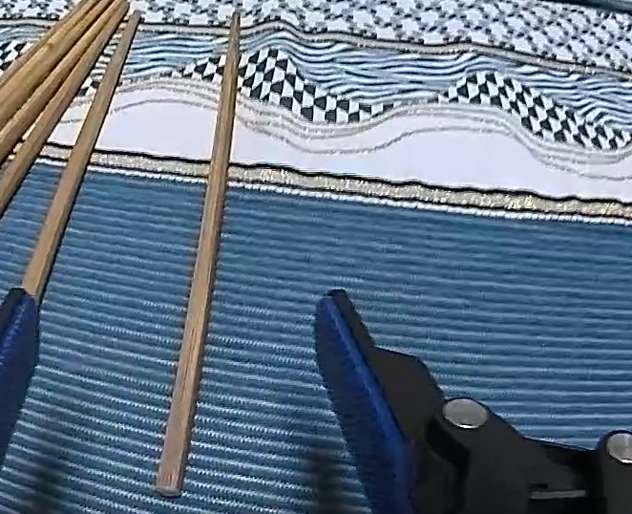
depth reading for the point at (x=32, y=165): 8.5 in.
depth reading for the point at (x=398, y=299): 7.7 in.
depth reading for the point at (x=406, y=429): 3.4 in.
